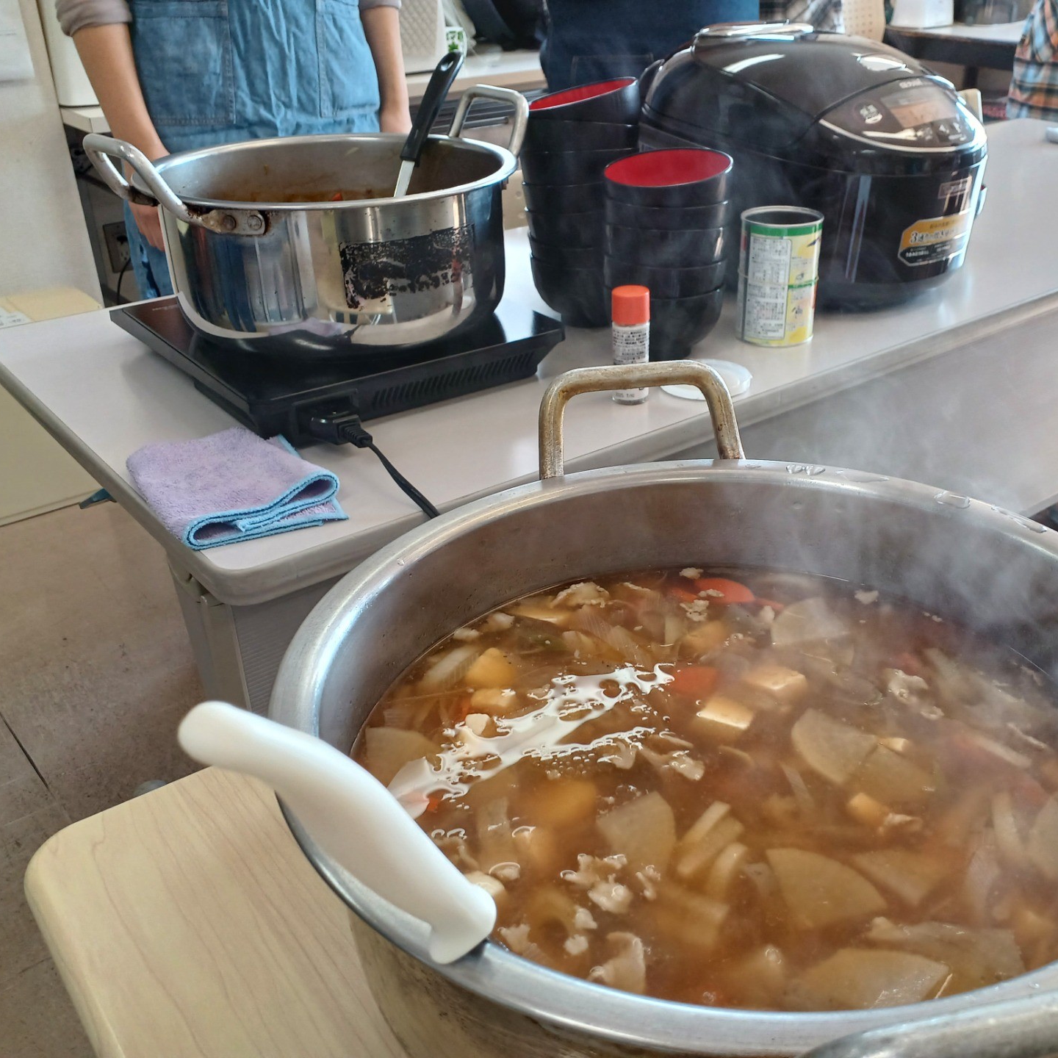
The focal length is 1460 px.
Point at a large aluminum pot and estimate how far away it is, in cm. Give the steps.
Pixel: (328, 246)
Edges: (100, 174), (502, 237)
Apparent span = sqrt((502 - 100)^2 + (237 - 174)^2) = 407 px
Actual span: about 28.5 cm
Depth = focal length * actual span / apparent span = 1460 * 28.5 / 407 = 102.2 cm
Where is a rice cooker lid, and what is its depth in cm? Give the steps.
Pixel: (811, 96)
Edges: (653, 76), (980, 124)
Apparent span = sqrt((980 - 653)^2 + (124 - 76)^2) = 331 px
Actual span: about 27.2 cm
Depth = focal length * actual span / apparent span = 1460 * 27.2 / 331 = 120.0 cm
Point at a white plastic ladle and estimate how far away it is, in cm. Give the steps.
Pixel: (348, 820)
Edges: (202, 704), (486, 933)
Apparent span = sqrt((486 - 202)^2 + (933 - 704)^2) = 365 px
Actual span: about 14.5 cm
Depth = focal length * actual span / apparent span = 1460 * 14.5 / 365 = 58.0 cm
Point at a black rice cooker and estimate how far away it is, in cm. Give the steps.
Pixel: (832, 148)
Edges: (677, 53), (967, 233)
Apparent span = sqrt((967 - 677)^2 + (233 - 53)^2) = 341 px
Actual span: about 28.1 cm
Depth = focal length * actual span / apparent span = 1460 * 28.1 / 341 = 120.3 cm
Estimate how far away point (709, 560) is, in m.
0.92
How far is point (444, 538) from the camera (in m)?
0.81
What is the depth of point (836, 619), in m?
0.91
